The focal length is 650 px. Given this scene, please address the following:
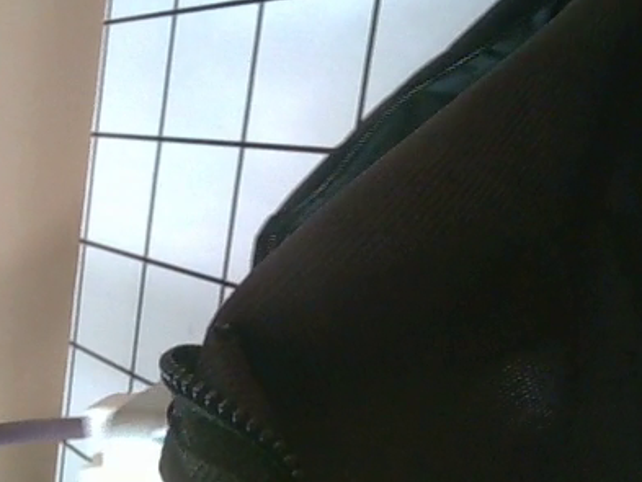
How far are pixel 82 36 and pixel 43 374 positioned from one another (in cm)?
33.3

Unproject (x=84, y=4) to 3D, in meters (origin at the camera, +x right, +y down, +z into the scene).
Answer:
(-0.224, -0.222, 0.610)

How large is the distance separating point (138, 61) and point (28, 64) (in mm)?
124

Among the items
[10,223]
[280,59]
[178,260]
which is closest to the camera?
[280,59]

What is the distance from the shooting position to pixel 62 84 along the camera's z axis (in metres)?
0.619

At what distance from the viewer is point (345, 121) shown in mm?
405

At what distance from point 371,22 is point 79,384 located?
16.54 inches

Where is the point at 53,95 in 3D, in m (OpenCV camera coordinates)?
(-0.257, -0.139, 0.612)

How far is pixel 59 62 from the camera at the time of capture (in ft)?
2.013

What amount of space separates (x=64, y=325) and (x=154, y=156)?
20.9cm

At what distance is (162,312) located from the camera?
1.686 feet

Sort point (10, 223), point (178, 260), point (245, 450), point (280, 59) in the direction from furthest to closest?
point (10, 223), point (178, 260), point (280, 59), point (245, 450)

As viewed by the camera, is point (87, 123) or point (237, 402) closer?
point (237, 402)

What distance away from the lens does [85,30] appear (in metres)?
0.606

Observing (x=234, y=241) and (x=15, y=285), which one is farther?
(x=15, y=285)

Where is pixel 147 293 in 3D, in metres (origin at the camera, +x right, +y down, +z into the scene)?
(-0.145, 0.044, 0.528)

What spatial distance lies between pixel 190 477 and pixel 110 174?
0.539 metres

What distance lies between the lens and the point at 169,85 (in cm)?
52.1

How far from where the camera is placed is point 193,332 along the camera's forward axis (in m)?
0.488

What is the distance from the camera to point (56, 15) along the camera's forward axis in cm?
60.6

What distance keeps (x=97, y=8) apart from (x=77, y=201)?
0.583 feet

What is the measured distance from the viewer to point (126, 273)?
547 millimetres
